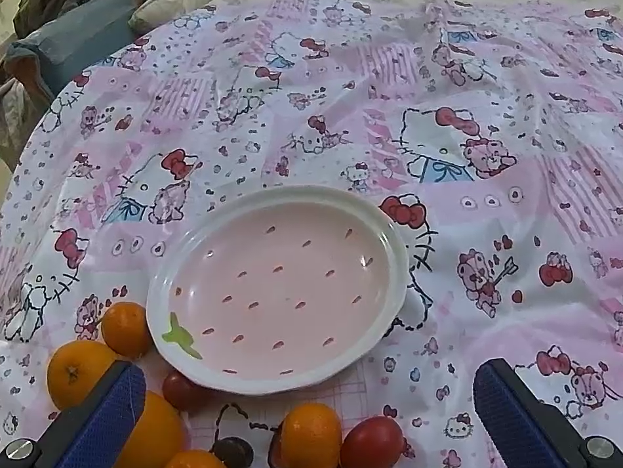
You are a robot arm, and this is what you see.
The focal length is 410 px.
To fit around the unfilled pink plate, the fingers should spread 8 inches.
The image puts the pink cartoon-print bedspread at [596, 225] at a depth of 11 inches.
